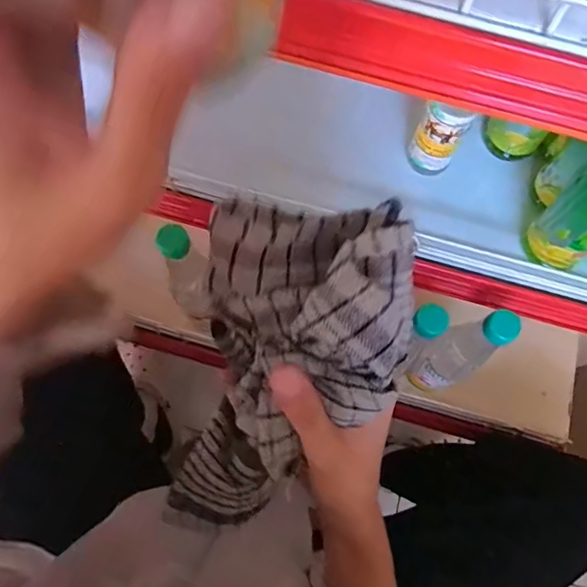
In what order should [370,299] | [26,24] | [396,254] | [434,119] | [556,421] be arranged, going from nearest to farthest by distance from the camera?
[26,24] < [370,299] < [396,254] < [434,119] < [556,421]

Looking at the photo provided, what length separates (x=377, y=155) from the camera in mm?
478

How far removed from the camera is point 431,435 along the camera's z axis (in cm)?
87.8

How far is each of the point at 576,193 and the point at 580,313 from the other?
0.471 ft

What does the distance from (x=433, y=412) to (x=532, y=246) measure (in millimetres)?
313

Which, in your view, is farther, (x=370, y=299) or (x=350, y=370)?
(x=350, y=370)

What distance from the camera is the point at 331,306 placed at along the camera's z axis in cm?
19.9

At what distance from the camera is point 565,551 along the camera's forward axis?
49.8 centimetres

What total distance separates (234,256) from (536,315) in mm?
392

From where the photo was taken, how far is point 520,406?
2.208 feet

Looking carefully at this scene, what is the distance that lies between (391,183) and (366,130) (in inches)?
2.28

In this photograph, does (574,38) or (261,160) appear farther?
(261,160)

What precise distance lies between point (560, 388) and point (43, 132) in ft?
2.359

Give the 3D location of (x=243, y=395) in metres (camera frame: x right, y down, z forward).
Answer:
(-0.026, 0.054, 0.256)

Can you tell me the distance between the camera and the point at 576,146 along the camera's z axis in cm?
42.0

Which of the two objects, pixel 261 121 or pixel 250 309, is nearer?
pixel 250 309

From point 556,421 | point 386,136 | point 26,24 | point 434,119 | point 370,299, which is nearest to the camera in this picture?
point 26,24

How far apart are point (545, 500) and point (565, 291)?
0.248 m

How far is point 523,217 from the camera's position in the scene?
484 millimetres

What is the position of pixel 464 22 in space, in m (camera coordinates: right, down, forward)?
(0.081, -0.128, 0.230)

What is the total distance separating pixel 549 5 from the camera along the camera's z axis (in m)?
0.219

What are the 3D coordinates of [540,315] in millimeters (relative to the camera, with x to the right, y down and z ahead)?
(250, 23, 486)

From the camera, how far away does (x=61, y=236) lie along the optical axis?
143mm
